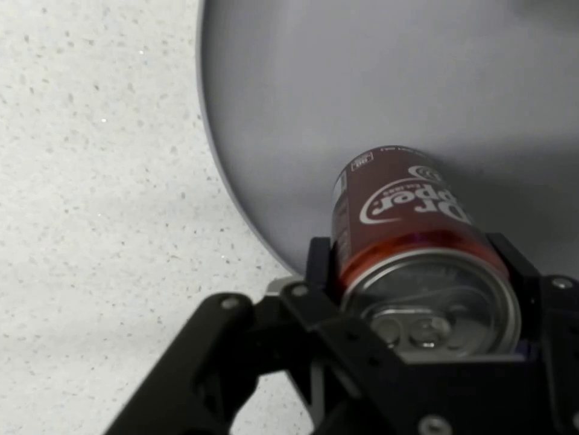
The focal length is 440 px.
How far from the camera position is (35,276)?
0.857ft

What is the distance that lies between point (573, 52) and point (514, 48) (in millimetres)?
28

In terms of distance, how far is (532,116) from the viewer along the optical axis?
0.667 feet

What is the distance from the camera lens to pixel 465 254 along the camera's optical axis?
12.6cm

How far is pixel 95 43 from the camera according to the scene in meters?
0.210

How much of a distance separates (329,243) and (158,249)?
0.402 ft

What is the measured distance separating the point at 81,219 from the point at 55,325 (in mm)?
74

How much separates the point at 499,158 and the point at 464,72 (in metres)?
0.047

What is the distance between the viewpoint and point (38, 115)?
22.5 cm

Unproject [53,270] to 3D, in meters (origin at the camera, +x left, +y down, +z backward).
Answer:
(0.132, 0.030, -0.259)

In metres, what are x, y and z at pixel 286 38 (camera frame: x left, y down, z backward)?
(0.001, -0.081, -0.199)

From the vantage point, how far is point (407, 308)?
13.4 cm

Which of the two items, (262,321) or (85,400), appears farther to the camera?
(85,400)

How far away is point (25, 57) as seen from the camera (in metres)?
0.215

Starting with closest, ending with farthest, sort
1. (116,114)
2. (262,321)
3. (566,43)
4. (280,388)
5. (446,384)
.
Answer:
(446,384) → (262,321) → (566,43) → (116,114) → (280,388)

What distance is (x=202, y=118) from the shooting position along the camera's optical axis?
201mm

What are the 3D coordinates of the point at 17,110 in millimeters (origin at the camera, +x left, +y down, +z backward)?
(131, -52, -225)

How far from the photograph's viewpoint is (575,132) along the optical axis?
205 mm

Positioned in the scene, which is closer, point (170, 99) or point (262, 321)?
point (262, 321)

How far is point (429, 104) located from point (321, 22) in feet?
0.207

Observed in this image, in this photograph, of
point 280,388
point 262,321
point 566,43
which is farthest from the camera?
point 280,388

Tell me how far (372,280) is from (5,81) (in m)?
0.200
